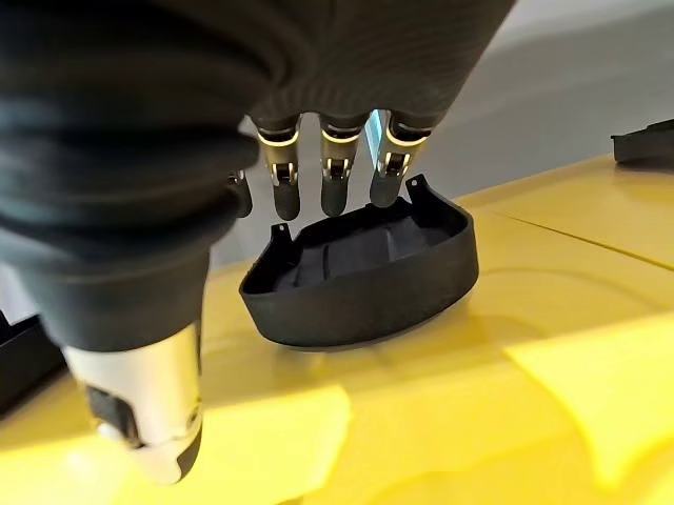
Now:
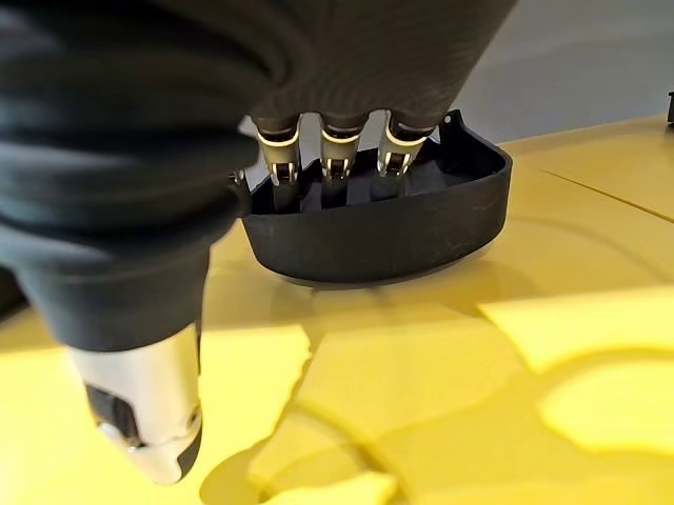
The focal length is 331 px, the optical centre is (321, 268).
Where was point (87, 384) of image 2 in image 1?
on the gripper
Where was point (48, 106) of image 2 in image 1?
on the gripper
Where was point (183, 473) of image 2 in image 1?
on the gripper
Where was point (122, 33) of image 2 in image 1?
on the gripper
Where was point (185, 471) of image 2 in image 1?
on the gripper
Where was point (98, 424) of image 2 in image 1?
on the gripper
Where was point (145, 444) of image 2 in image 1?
on the gripper
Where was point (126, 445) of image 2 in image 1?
on the gripper
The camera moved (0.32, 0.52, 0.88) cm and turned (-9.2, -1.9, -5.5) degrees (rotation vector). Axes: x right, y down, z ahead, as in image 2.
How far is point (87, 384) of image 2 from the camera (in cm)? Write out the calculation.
In image 1: it moves with the camera, so can't triangulate
Depth ~ 6.5 cm
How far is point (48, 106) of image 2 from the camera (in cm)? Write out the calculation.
In image 1: it moves with the camera, so can't triangulate
Depth ~ 3.9 cm
